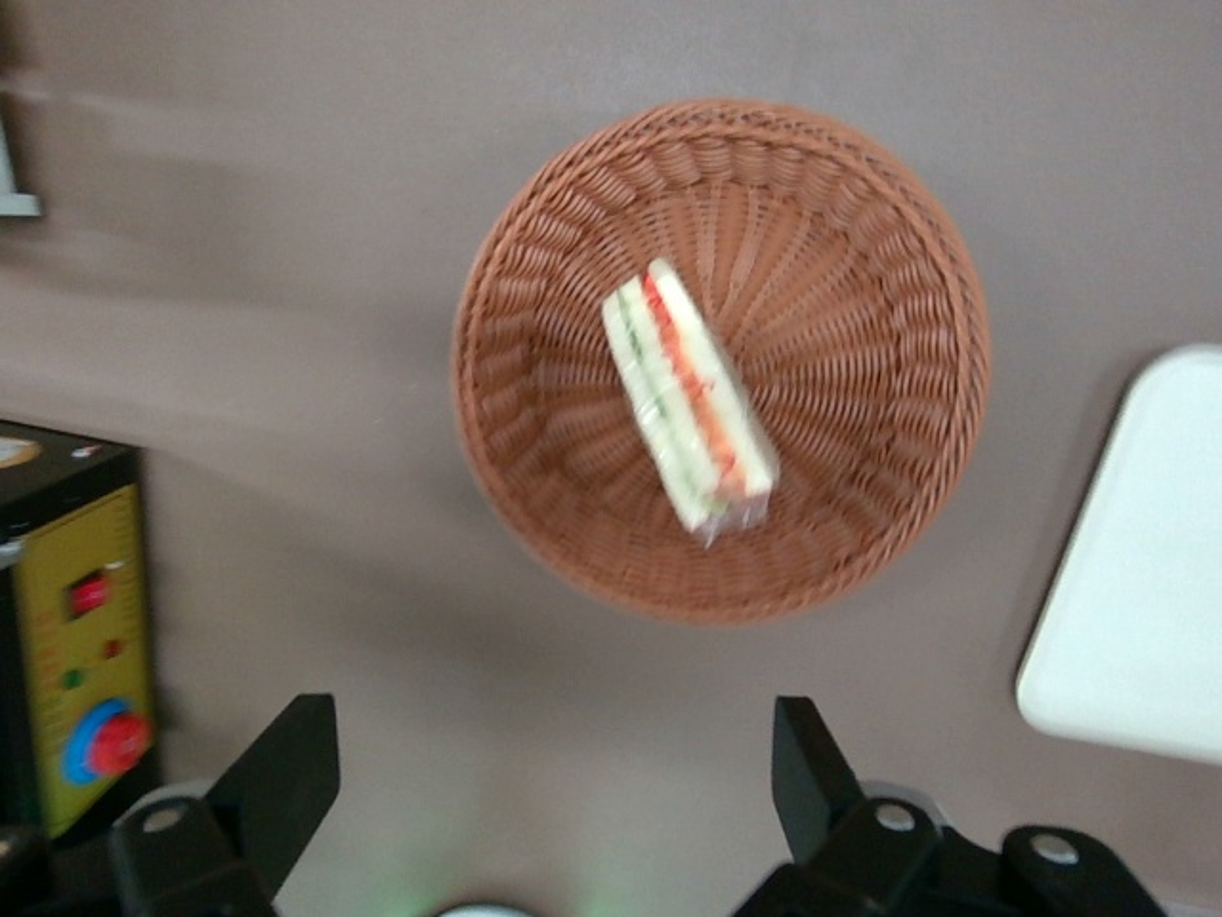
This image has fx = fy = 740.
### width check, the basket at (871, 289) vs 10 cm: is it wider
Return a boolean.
True

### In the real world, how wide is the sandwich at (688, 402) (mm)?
Close to 55 mm.

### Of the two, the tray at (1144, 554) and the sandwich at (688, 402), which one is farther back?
Farther: the tray

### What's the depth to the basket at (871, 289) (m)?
0.421 m, roughly.

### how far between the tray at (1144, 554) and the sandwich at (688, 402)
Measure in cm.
I get 32.7 cm.

